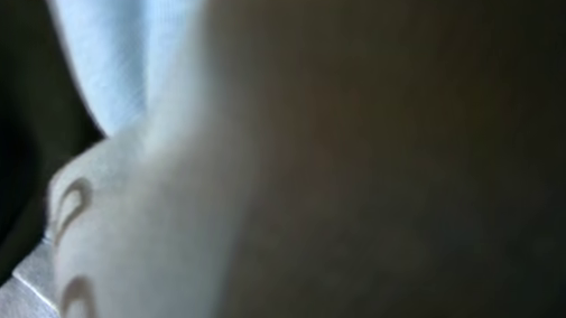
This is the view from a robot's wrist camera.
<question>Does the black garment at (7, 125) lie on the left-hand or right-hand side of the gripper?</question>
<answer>Left!</answer>
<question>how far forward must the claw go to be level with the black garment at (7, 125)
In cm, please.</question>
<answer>Roughly 7.6 centimetres ahead of the tips.</answer>
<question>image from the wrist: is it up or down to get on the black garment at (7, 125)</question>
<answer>Camera frame says up.</answer>
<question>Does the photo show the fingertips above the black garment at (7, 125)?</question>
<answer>No.</answer>
